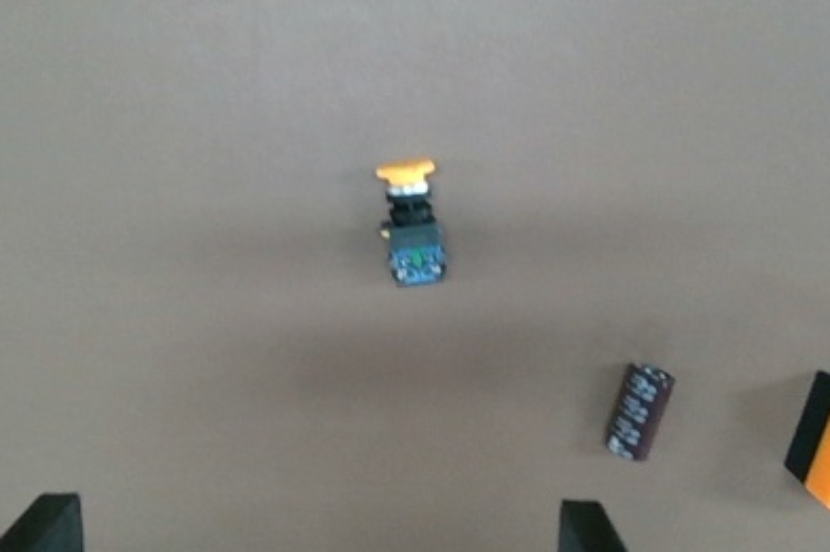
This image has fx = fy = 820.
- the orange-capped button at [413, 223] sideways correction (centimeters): 3.5 right
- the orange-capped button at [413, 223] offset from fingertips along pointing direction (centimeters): 37.5
